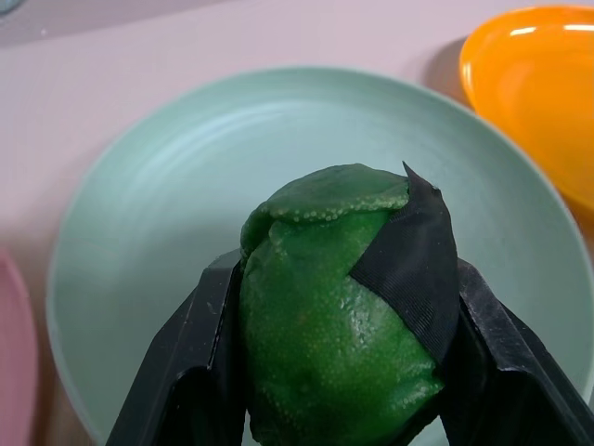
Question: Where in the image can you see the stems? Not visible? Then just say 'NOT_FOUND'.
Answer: NOT_FOUND

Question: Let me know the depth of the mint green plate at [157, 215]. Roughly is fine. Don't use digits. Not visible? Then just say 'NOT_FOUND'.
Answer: Six inches.

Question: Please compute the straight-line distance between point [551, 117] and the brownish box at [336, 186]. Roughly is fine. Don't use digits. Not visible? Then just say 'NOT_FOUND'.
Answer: NOT_FOUND

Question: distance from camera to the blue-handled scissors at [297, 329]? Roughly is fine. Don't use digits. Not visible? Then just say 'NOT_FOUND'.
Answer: NOT_FOUND

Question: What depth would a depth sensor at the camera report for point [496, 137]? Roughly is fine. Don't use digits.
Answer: Seven inches.

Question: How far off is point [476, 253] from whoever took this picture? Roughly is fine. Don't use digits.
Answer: Six inches.

